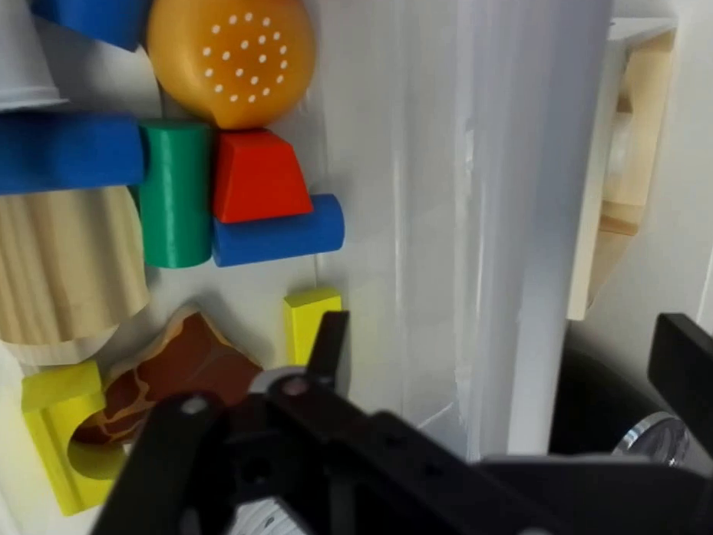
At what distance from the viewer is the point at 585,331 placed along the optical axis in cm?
43.1

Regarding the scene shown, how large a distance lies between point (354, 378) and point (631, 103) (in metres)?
0.24

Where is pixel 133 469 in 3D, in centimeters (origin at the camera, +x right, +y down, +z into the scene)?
(-3.6, 3.2, 9.3)

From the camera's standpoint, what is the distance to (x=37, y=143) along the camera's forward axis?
0.21m

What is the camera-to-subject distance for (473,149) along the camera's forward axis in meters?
0.34

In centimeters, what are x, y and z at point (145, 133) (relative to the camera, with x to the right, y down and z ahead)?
(-8.4, -5.4, 23.2)

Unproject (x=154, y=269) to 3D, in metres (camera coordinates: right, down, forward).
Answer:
(-0.095, 0.001, 0.274)

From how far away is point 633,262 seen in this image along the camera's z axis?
0.38 metres

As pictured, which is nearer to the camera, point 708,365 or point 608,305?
point 708,365

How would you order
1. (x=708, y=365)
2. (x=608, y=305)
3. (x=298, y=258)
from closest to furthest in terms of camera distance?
1. (x=708, y=365)
2. (x=298, y=258)
3. (x=608, y=305)

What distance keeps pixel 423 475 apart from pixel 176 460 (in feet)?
0.13

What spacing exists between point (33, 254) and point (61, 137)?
0.179ft

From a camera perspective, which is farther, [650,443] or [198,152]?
[650,443]

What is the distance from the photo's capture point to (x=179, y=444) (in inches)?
3.87

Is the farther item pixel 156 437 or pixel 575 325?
pixel 575 325

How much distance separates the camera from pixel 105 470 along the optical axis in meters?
0.27

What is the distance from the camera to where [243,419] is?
4.49 inches

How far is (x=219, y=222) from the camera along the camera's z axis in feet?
0.83

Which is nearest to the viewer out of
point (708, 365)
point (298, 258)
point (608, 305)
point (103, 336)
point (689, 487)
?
point (689, 487)

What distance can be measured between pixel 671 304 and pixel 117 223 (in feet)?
1.10

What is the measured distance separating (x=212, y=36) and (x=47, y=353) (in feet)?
0.51

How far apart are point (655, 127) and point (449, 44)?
14.0cm

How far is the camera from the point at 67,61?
0.23 metres
